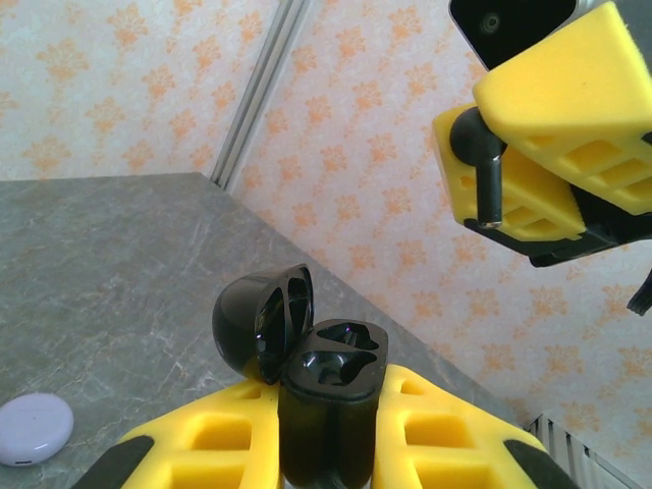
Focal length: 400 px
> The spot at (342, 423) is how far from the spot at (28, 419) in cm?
~29.9 cm
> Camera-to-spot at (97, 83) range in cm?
~52.7 cm
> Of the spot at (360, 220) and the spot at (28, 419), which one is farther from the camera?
The spot at (360, 220)
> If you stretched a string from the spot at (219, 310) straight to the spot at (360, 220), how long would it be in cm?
~65.9 cm
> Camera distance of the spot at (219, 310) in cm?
~8.1 cm
